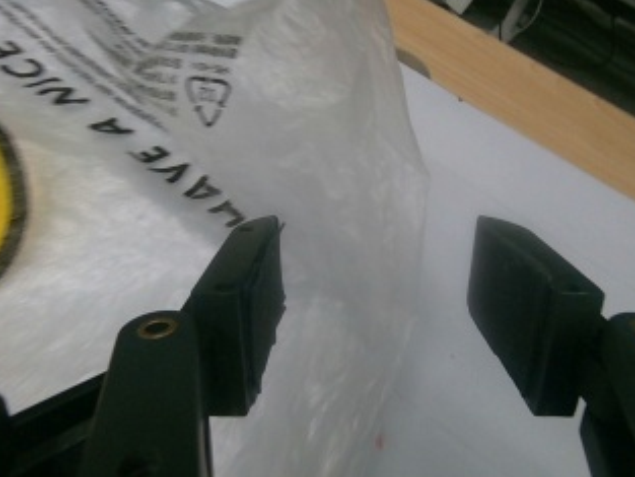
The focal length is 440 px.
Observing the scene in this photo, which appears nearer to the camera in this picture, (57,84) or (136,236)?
(136,236)

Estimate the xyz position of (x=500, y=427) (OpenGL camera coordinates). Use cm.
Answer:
(6.4, -6.6, -14.9)

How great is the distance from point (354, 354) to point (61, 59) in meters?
0.183

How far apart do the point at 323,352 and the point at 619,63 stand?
1.745 m

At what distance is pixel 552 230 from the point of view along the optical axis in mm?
195

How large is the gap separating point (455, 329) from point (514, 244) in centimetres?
8.9

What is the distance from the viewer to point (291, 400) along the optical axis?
146 mm

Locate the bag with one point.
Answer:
[339, 199]

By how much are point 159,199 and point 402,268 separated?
3.87 inches

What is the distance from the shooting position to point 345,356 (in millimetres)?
156

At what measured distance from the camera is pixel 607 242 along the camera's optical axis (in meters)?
0.195

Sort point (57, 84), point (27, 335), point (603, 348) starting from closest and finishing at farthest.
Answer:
point (603, 348), point (27, 335), point (57, 84)

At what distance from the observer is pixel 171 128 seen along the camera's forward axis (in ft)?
0.619

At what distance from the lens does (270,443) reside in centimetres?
13.9

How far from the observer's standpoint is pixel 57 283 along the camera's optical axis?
158 mm

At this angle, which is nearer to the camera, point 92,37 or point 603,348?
point 603,348

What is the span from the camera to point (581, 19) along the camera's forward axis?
152.0cm

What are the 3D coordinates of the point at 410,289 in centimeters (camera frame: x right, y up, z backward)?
(3.6, -1.9, -16.7)
